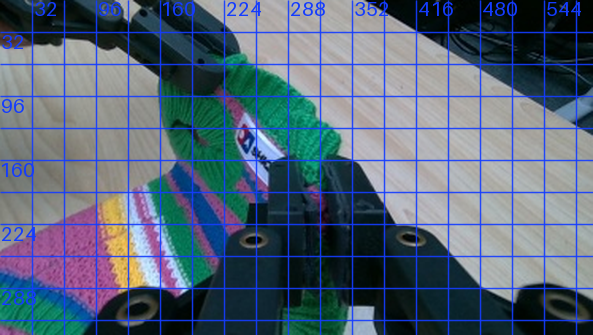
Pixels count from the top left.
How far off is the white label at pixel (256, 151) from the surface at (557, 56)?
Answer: The white label at pixel (256, 151) lies at a distance from the surface at (557, 56) of about 191.0 centimeters.
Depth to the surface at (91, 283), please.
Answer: The camera is separated from the surface at (91, 283) by 17.2 centimeters.
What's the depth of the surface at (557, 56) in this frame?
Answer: Seen from the camera, the surface at (557, 56) lies at a depth of 155.6 centimeters.
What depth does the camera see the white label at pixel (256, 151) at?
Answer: Along the camera's viewing axis, the white label at pixel (256, 151) is 13.0 centimeters out.
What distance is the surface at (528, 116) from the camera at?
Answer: The distance between the lens and the surface at (528, 116) is 29.9 centimeters.
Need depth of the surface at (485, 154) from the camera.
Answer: The surface at (485, 154) appears at a camera distance of 26.8 centimeters.
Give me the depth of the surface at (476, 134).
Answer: The distance from the camera to the surface at (476, 134) is 28.2 centimeters.
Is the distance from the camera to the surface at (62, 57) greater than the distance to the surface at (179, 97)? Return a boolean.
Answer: true
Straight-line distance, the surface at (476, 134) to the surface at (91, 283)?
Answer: The straight-line distance between the surface at (476, 134) and the surface at (91, 283) is 28.6 centimeters.
